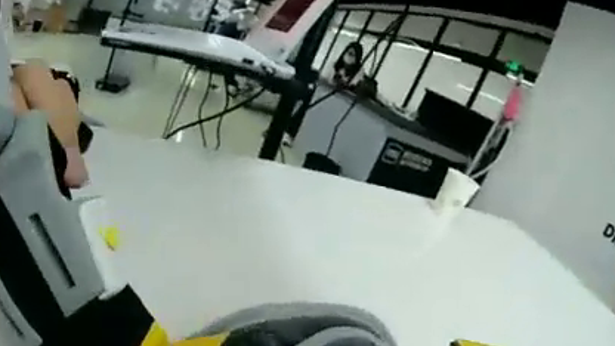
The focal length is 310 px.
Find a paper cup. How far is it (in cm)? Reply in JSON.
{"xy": [457, 187], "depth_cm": 55.7}
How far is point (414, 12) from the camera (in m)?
4.27
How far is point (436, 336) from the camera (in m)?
0.25
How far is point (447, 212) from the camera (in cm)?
57.0
